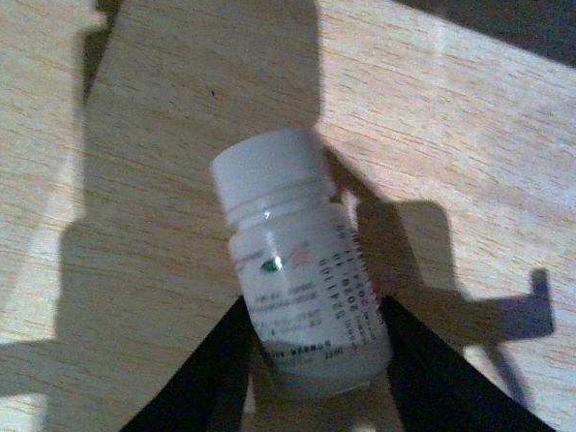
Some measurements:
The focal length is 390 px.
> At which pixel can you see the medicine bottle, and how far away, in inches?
(298, 279), 3.1 inches
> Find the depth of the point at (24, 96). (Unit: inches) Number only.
4.0
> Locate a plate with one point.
Not found
